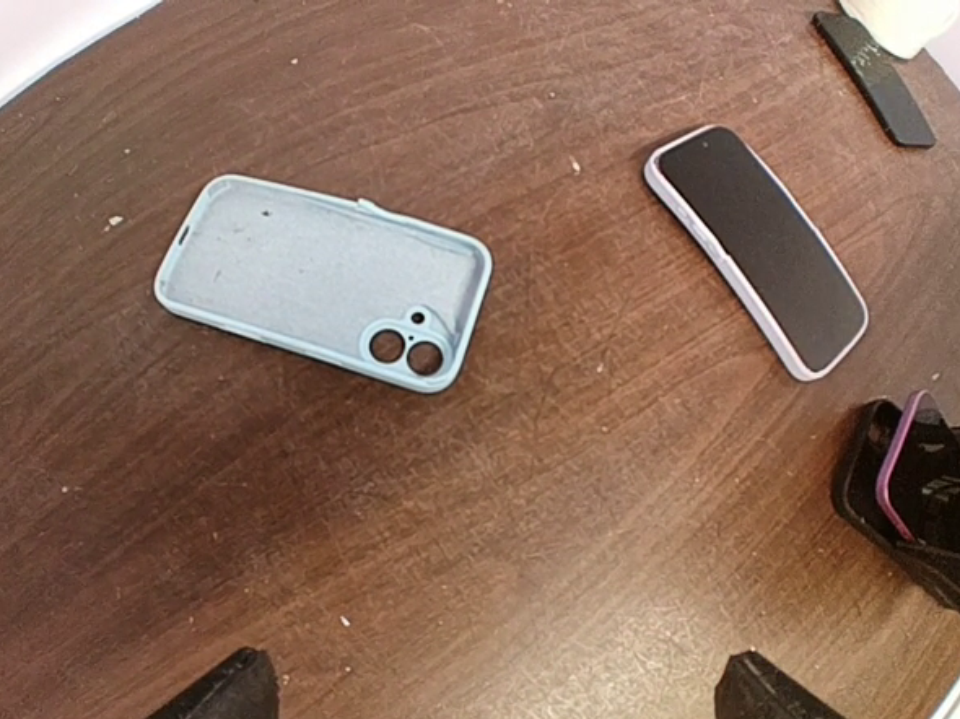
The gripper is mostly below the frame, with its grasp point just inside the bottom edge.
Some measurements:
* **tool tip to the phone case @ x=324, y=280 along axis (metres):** 0.177
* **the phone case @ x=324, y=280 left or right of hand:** left
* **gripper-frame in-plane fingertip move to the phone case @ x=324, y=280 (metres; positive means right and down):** [-0.080, -0.041]
